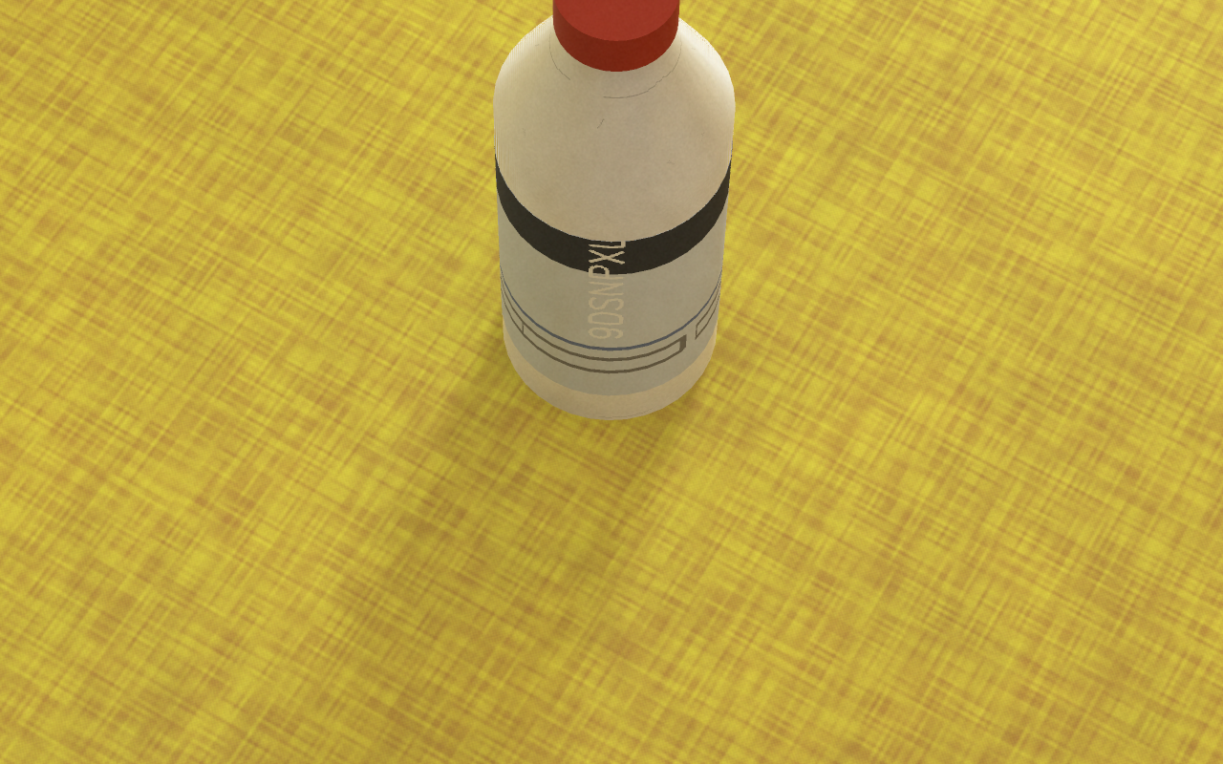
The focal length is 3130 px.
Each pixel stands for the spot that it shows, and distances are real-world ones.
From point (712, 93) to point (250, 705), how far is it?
0.675ft

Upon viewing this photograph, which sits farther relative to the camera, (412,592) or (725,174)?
(412,592)

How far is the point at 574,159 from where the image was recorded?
758 millimetres

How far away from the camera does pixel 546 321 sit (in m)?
0.827

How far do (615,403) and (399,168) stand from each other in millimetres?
103

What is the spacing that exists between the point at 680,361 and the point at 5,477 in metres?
0.188

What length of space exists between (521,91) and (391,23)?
17.1 cm

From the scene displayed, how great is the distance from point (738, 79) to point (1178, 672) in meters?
0.219

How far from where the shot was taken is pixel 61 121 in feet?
2.983

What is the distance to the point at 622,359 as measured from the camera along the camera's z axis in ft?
2.738

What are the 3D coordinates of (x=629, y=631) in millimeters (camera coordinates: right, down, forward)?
(5, 67, 837)

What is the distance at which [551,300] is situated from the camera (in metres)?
0.814

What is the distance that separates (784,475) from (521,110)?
14.9cm

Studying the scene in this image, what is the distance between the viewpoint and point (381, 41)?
923 mm

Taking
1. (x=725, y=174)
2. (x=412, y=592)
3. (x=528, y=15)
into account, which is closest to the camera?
(x=725, y=174)

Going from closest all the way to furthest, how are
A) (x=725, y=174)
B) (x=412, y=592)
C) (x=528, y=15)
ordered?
(x=725, y=174) → (x=412, y=592) → (x=528, y=15)

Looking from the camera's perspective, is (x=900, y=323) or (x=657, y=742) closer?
(x=657, y=742)

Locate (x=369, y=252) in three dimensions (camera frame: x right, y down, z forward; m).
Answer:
(-0.069, -0.037, 0.890)

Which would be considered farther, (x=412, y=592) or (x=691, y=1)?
(x=691, y=1)

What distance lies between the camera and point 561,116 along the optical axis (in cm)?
75.4

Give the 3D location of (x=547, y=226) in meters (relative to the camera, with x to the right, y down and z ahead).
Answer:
(-0.016, -0.039, 0.782)

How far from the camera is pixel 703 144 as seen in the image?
76.6cm

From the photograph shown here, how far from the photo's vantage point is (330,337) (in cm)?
87.7
